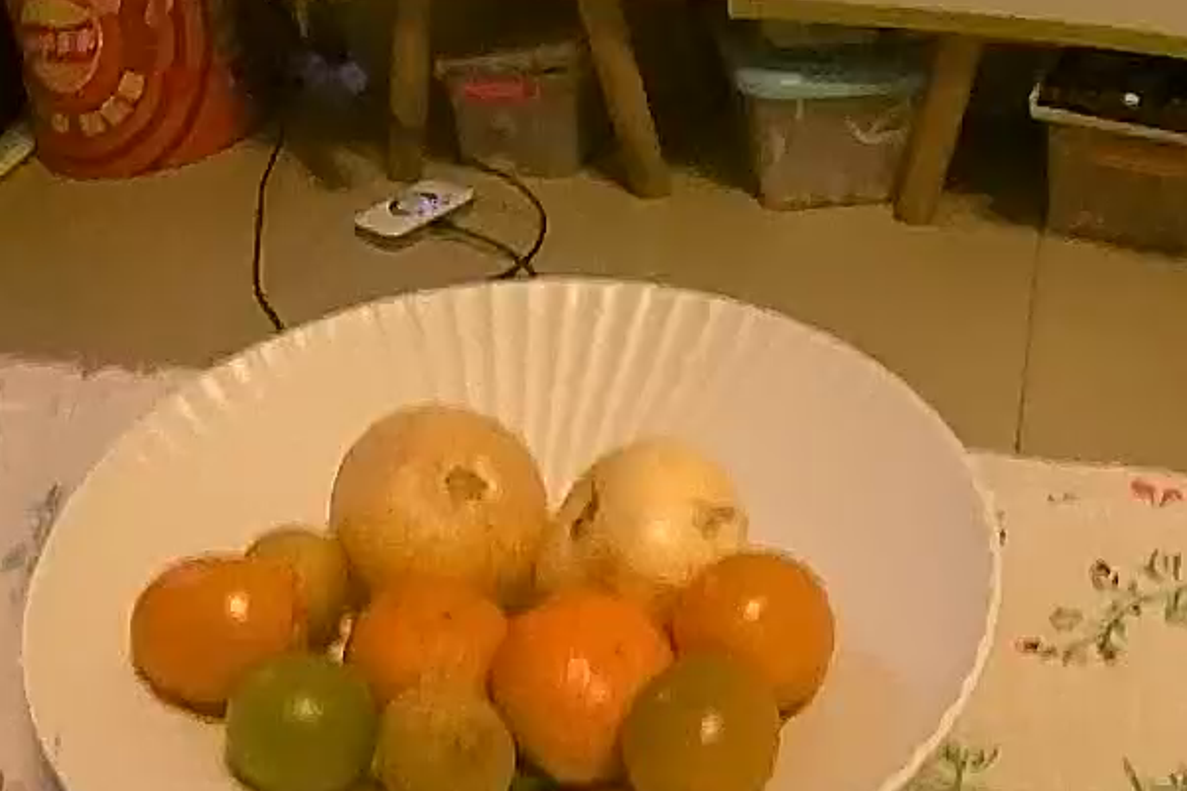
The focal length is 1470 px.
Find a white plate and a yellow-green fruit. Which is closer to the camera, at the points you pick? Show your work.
White plate: pixel (844, 464), depth ≈ 34.3 cm
Yellow-green fruit: pixel (440, 740), depth ≈ 27.1 cm
Comparison: 27.1 < 34.3
Closer: yellow-green fruit
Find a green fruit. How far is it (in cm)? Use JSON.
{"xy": [296, 722], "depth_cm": 27.3}
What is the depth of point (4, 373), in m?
0.45
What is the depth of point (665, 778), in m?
0.26
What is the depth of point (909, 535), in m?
0.32
